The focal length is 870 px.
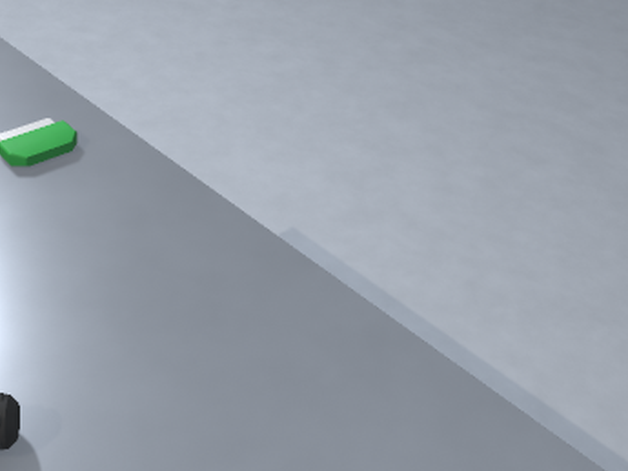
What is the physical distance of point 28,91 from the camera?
1.673 ft

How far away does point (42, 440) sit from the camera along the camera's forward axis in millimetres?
323

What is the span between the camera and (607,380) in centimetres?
149.2

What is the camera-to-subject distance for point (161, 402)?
346 millimetres

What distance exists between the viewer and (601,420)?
55.95 inches

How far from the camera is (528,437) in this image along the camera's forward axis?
36.1cm

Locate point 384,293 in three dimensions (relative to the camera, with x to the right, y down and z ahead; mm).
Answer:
(125, 106, 1583)

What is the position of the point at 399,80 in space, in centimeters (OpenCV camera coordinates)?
(20.3, -37.2, 218.7)

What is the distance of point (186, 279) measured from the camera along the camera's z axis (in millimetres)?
404

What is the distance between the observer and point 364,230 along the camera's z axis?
67.60 inches
